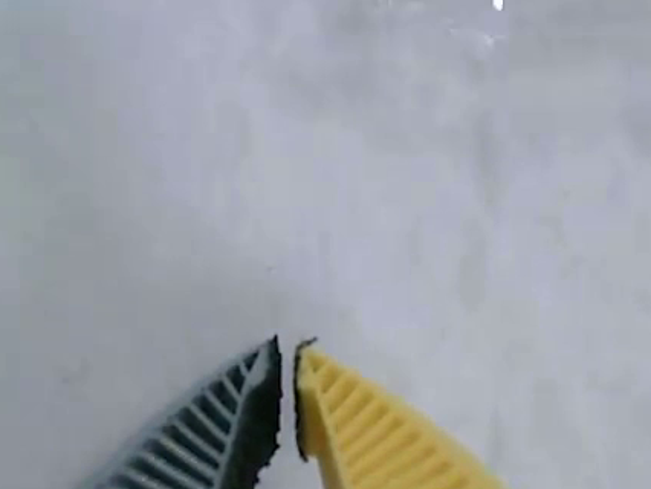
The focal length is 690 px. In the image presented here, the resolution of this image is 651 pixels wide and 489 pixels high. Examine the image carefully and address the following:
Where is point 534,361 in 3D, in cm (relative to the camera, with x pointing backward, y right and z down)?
(-14.1, 4.3, 2.4)

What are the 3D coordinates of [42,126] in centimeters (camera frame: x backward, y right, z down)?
(-17.6, -7.1, -3.0)

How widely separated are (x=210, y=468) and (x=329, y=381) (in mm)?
30

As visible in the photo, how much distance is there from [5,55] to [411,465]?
0.151 metres

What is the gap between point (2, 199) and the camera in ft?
0.575

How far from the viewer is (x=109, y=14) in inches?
6.97

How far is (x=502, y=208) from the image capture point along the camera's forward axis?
0.484 ft

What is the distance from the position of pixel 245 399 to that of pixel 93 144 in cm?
9.1

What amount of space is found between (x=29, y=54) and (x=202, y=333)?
87 millimetres

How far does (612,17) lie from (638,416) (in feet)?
0.276

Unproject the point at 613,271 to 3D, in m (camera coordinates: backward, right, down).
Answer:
(-0.140, 0.059, 0.005)

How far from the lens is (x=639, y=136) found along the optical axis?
0.471 feet

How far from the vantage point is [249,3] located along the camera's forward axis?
0.554 ft

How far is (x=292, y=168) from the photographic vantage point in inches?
6.28

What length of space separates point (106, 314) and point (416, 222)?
7.6 centimetres

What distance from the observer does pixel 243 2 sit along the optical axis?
0.169 m

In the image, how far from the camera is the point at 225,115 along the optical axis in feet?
0.543

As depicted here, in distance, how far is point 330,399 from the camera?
113mm
